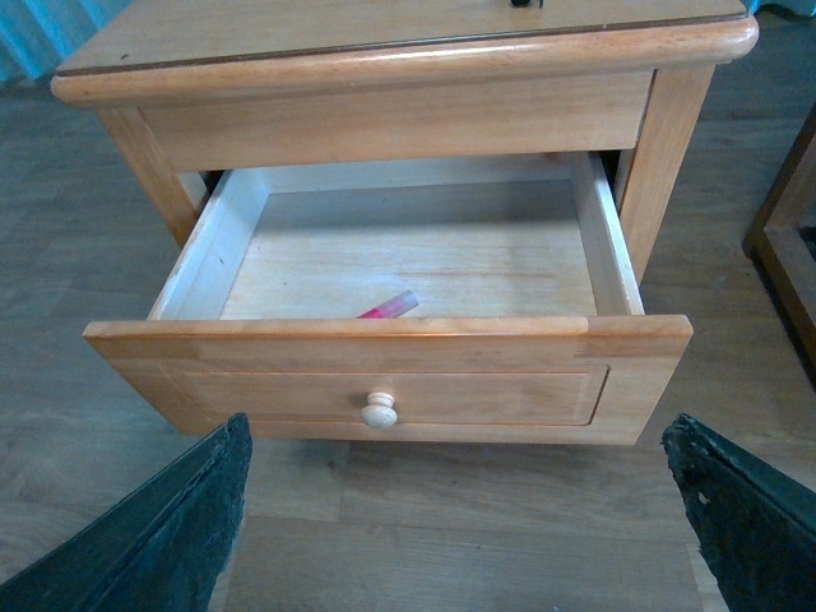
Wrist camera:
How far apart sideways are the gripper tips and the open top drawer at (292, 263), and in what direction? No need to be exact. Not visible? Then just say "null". left: 126 millimetres
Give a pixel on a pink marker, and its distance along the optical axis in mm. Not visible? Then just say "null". (389, 306), 454 millimetres
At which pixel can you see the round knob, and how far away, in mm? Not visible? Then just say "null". (378, 409), 336 millimetres
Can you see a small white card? no
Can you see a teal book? no
